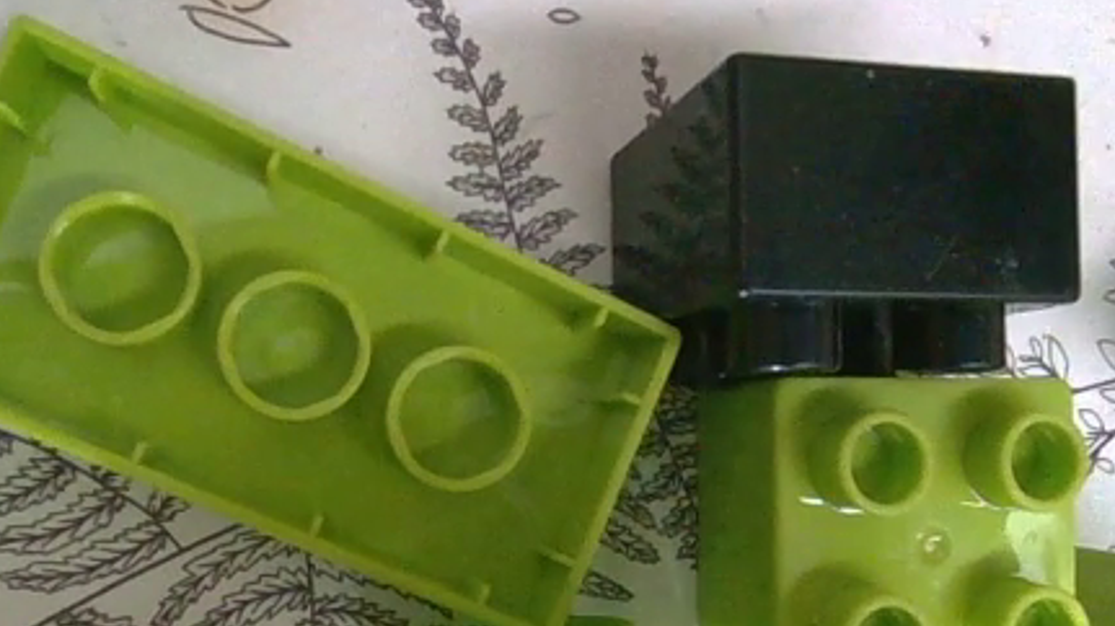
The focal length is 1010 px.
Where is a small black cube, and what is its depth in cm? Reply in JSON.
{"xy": [829, 215], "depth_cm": 8.1}
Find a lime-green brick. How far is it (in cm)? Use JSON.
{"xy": [886, 518], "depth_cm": 9.1}
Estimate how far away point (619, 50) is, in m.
0.11
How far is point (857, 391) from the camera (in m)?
0.09
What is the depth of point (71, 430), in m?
0.09
